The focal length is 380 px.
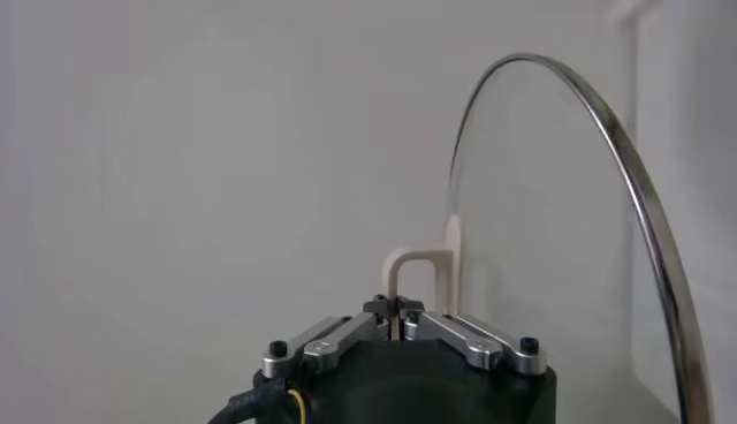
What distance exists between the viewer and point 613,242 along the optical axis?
527mm

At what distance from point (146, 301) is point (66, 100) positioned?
317 mm

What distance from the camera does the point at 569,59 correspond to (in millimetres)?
498

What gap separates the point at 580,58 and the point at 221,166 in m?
0.517

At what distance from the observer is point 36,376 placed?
0.616 metres

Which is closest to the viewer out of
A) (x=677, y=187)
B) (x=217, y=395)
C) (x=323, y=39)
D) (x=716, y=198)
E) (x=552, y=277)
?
(x=716, y=198)

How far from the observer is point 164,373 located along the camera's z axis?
608mm

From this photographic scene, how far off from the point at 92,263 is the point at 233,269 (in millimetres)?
224

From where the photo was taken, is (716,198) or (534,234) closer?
(716,198)

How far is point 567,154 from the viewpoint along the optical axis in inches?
20.33

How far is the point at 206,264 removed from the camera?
0.575 m

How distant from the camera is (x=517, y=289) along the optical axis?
0.567 meters

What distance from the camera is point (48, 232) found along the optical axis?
22.73 inches

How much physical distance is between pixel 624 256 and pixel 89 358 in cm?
83.9

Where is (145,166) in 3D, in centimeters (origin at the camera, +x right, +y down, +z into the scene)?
(-33.4, -7.2, 55.3)

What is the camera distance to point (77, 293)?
0.592 meters

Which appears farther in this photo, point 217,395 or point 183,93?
point 217,395

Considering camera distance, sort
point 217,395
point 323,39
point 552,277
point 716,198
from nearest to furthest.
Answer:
1. point 716,198
2. point 323,39
3. point 552,277
4. point 217,395

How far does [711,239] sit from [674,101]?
0.155 metres

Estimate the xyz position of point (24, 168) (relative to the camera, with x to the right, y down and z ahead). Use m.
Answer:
(-0.521, -0.070, 0.562)

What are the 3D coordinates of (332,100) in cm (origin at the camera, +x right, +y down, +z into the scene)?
(-5.6, -15.9, 52.6)

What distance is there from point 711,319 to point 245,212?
0.577 meters
